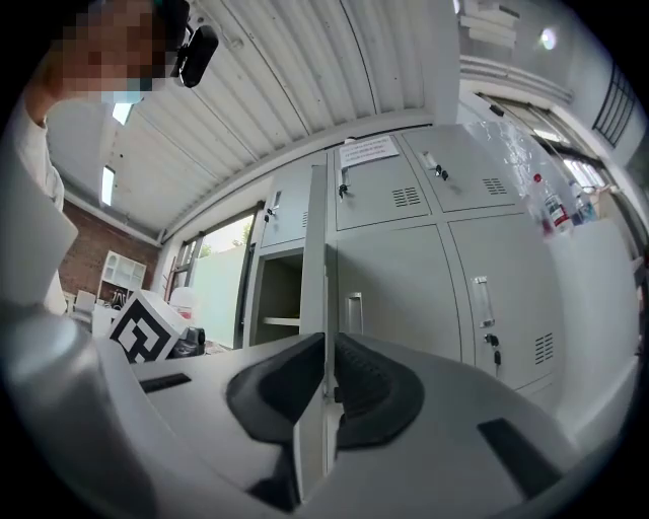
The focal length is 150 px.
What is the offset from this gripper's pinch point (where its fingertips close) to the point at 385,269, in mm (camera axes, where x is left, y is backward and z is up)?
(-144, -231, 27)

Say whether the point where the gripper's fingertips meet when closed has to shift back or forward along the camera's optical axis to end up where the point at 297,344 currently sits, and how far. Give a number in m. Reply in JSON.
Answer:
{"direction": "back", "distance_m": 0.020}

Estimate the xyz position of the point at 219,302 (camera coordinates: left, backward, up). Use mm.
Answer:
(1372, -1688, -574)

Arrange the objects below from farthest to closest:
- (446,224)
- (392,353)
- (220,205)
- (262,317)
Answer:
(220,205) > (262,317) > (446,224) > (392,353)

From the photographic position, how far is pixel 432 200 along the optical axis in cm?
34.7

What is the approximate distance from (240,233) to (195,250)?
142.1 cm

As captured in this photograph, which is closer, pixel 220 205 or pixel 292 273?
pixel 292 273

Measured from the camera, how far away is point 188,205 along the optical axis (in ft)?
7.143

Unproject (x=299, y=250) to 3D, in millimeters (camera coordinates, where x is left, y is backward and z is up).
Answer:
(83, -469, 22)

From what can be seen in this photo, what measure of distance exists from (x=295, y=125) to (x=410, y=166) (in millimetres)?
1519

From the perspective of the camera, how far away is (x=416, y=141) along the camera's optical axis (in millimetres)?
439

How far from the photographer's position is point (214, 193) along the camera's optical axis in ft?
6.135

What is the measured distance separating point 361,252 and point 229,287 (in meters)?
1.879

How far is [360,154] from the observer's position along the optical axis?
509 mm

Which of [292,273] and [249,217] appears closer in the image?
[292,273]

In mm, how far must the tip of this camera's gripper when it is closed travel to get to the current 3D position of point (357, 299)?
248

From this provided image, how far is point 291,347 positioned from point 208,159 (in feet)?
8.026

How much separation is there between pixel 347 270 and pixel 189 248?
3860 mm

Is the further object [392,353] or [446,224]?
[446,224]

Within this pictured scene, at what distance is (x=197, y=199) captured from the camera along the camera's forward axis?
208.1 cm

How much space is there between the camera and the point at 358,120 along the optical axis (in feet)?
3.956

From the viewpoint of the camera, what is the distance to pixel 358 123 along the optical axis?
3.885ft

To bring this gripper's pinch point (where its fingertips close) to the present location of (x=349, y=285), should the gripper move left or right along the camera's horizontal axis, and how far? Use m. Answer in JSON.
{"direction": "right", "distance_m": 0.062}

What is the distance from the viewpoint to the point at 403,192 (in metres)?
0.389

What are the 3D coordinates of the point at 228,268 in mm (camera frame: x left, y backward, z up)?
(1290, -1816, -135)

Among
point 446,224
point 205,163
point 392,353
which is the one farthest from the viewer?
point 205,163

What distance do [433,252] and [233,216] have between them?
102.68 inches
